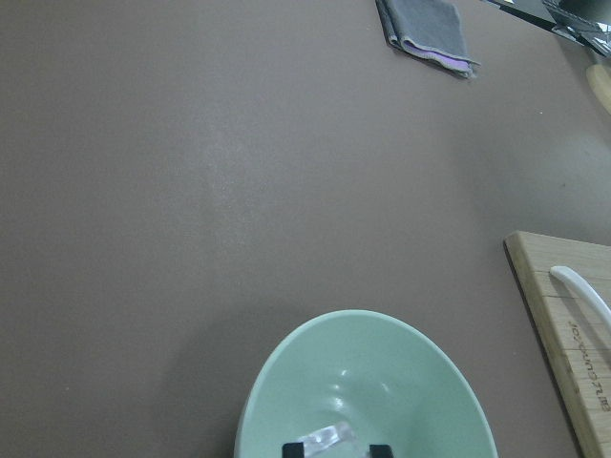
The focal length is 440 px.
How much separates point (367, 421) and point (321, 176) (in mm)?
178

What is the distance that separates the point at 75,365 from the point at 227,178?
14.7 cm

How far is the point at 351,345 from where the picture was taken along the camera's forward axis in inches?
9.37

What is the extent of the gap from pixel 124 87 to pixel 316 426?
9.82 inches

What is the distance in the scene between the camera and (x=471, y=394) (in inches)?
9.37

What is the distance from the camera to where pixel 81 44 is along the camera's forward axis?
303mm

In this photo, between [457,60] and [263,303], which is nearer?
[263,303]

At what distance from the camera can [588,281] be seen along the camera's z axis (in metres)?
0.404

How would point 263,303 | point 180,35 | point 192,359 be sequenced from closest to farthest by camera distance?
1. point 192,359
2. point 263,303
3. point 180,35

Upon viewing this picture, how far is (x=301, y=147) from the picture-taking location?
34.9cm

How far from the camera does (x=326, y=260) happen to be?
30.8 centimetres

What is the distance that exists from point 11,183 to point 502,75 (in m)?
0.567

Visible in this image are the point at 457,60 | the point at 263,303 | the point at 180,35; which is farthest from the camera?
the point at 457,60

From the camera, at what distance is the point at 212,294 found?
0.258m

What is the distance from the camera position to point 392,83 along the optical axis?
0.454 meters

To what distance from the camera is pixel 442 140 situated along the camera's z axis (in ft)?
1.456

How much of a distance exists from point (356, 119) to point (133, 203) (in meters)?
0.217

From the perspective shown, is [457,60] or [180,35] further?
[457,60]

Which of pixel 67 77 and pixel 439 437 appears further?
pixel 67 77

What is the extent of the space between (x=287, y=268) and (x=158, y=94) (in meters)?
0.153

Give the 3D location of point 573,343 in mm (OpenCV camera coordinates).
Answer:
(213, 89, 353)

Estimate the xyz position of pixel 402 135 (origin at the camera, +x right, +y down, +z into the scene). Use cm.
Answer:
(9.1, -9.1, 41.8)

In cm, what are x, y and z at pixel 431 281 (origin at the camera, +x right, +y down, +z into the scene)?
(9.6, 3.9, 34.2)
